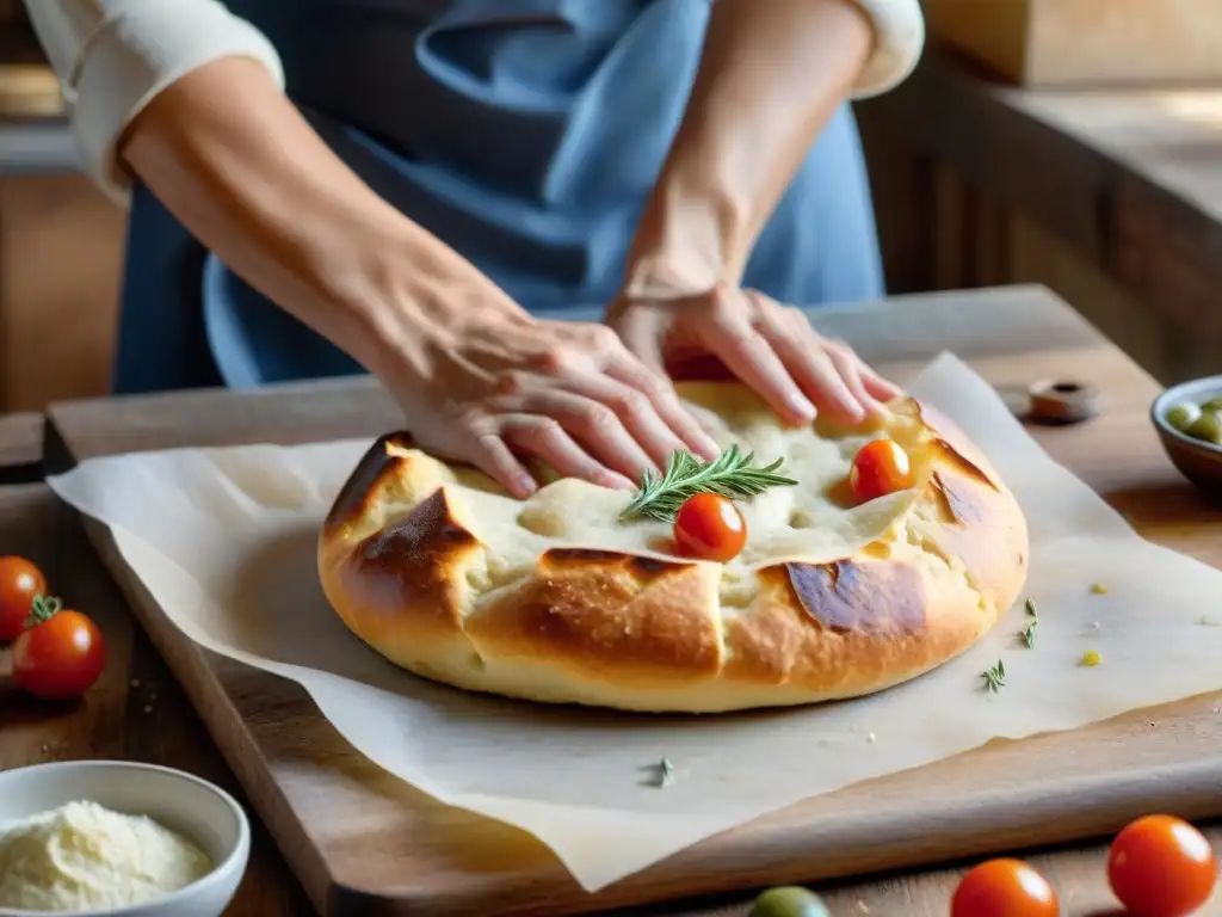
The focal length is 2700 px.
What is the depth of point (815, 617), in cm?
108.9
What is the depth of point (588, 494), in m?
1.180
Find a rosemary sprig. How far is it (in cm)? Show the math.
Position in the image: (699, 481)
Edge pixels: (619, 514), (783, 460)
Apparent size = sqrt((783 - 619)^2 + (514 - 460)^2) = 173 px
Physical size: about 7.5 cm
Depth = focal length * physical size / apparent size = 2700 * 7.5 / 173 = 117.1 cm
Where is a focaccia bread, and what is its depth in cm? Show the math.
Position in the image: (665, 603)
Edge pixels: (322, 583), (1026, 559)
Apparent size = sqrt((1026 - 322)^2 + (583 - 559)^2) = 704 px
Physical size: about 29.2 cm
Depth = focal length * physical size / apparent size = 2700 * 29.2 / 704 = 112.0 cm
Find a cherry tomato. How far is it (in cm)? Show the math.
Position in the image: (57, 653)
Edge pixels: (42, 699), (73, 611)
Apparent size = sqrt((73 - 42)^2 + (699 - 611)^2) = 93 px
Physical size: about 3.9 cm
Depth = focal length * physical size / apparent size = 2700 * 3.9 / 93 = 113.2 cm
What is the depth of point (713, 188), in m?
1.426
